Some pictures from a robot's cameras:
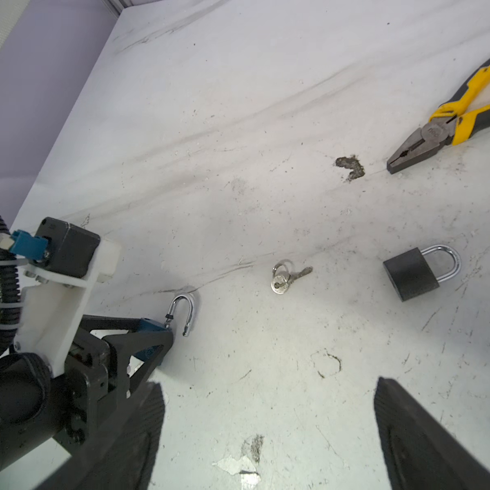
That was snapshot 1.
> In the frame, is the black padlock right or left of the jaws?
Right
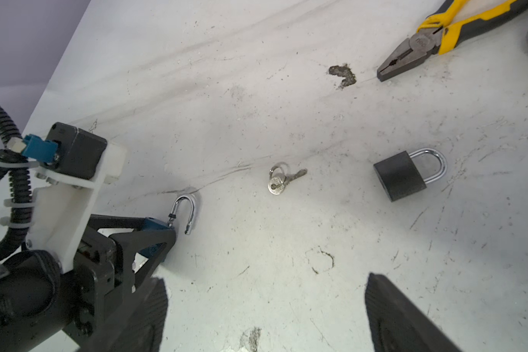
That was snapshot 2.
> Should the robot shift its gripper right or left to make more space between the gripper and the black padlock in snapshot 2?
Left
